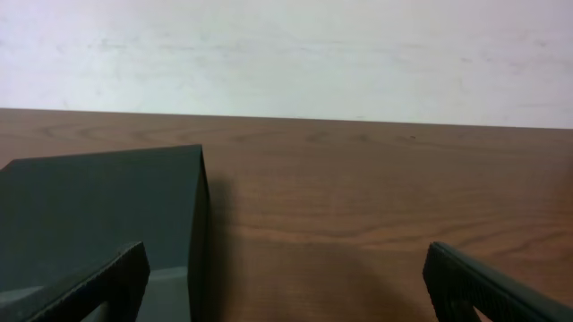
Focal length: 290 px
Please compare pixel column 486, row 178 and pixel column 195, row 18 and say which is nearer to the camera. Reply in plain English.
In this photo, of pixel column 486, row 178 and pixel column 195, row 18, the one closer to the camera is pixel column 486, row 178.
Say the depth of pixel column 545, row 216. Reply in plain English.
Measured from the camera, pixel column 545, row 216 is 35.8 cm away.
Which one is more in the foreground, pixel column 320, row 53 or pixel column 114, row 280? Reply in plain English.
In the depth comparison of pixel column 320, row 53 and pixel column 114, row 280, the closer one is pixel column 114, row 280.
